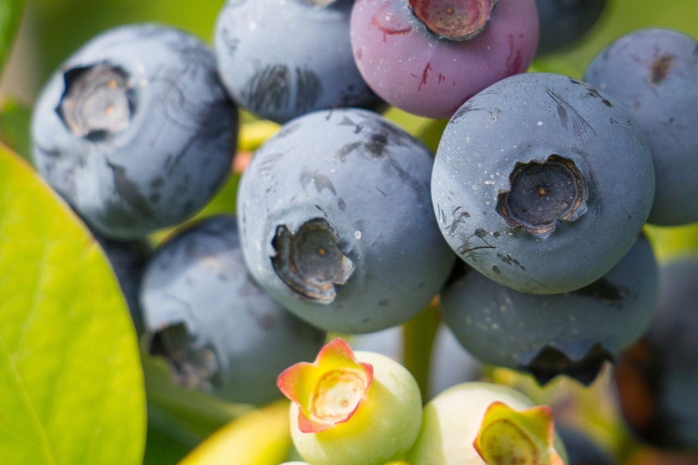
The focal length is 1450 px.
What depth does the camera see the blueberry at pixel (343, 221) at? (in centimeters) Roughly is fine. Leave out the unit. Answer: 10
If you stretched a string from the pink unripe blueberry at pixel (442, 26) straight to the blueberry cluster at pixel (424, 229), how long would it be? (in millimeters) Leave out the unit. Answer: 15
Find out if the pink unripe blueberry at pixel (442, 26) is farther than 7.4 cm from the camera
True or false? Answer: True
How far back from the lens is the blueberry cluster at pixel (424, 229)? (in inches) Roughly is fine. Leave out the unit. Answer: 4
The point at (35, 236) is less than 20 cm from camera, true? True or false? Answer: True
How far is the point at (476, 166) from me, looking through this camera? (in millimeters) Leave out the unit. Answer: 100
